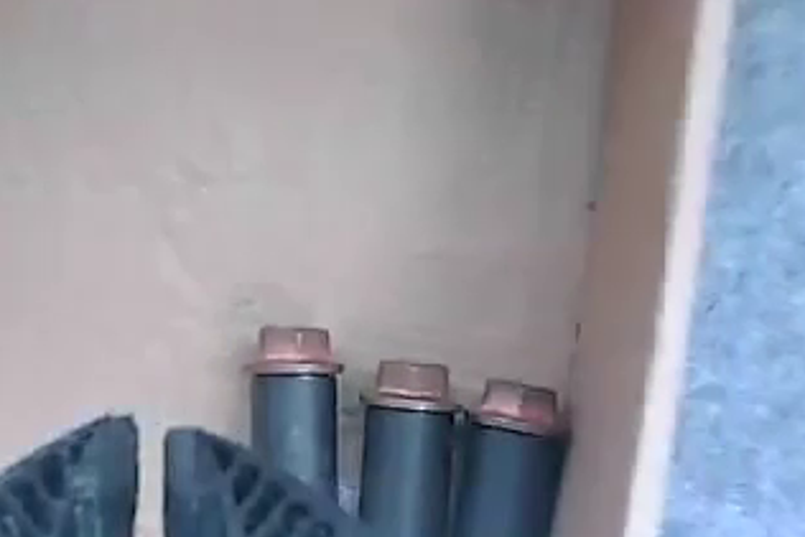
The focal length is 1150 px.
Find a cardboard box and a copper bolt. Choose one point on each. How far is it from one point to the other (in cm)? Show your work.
Cardboard box: at (31, 69), depth ≈ 27.2 cm
Copper bolt: at (291, 349), depth ≈ 23.9 cm
Difference in the image plane ≈ 8.8 cm
Depth difference = 27.2 − 23.9 = 3.3 cm
Distance = √(difference in the image plane² + depth difference²) = √(8.8² + 3.3²) = 9.4 cm
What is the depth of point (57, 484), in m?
0.12
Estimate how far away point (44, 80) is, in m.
0.27
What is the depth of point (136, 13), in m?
0.27
